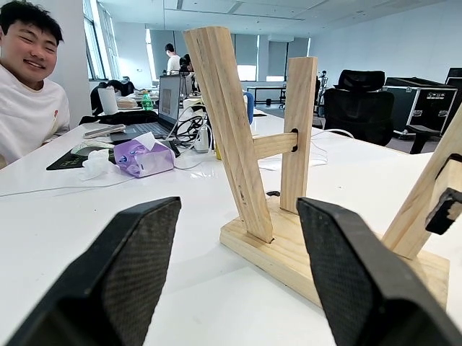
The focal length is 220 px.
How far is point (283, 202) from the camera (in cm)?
32.4
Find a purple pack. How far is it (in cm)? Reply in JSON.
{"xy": [141, 159], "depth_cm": 52.5}
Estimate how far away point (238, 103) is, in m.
0.192
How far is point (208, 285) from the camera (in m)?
0.240
